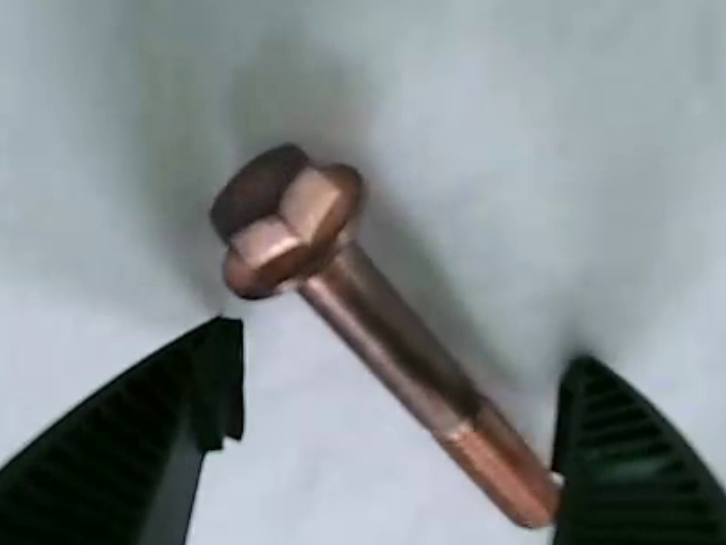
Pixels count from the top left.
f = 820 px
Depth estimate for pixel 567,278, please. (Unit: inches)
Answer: 5 inches
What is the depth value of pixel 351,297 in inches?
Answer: 5 inches
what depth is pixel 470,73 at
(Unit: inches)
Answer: 4 inches
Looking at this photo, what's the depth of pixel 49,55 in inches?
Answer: 4 inches
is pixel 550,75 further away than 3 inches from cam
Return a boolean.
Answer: True
